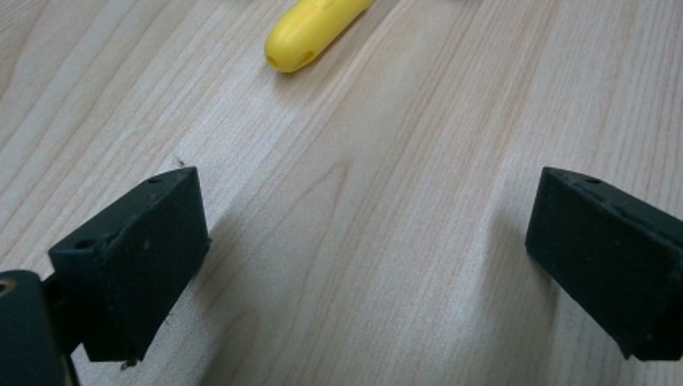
> Work out how far point (231, 55) is from point (662, 187). In mm, please.
145 mm
> I'd like the distance from the camera to point (208, 142). In mm, please.
109 mm
> Which one is farther, camera-wise: point (205, 145) or point (287, 365)?
Point (205, 145)
